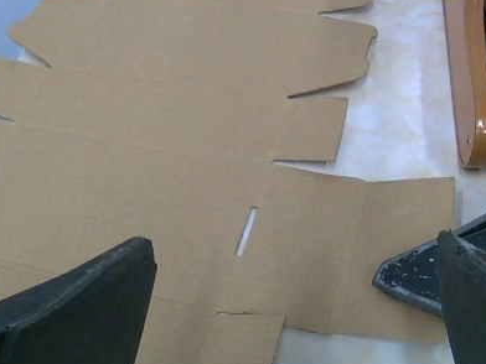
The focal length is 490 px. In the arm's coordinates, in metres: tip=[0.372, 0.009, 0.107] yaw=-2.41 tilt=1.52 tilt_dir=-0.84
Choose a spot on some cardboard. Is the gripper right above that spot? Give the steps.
Cardboard: pixel (154, 128)
Spot straight below the gripper: (306, 347)
Error right in the image ≈ -0.094 m
Error up in the image ≈ 0.137 m
Image right, in the arm's axes = (cos(yaw), sin(yaw)) = (cos(-2.41), sin(-2.41)) = (-0.744, -0.668)
Image up, in the arm's axes = (-sin(yaw), cos(yaw)) = (0.668, -0.744)
Move = error right × image right + error up × image up = -0.094 × (-0.744, -0.668) + 0.137 × (0.668, -0.744) = (0.161, -0.039) m
Goal = tip + move = (0.372, 0.009) + (0.161, -0.039) = (0.533, -0.030) m
Length of the move = √(0.161² + (-0.039)²) = 0.166 m
Lined up (within 0.02 m)? 0.166 ≥ 0.02, so no
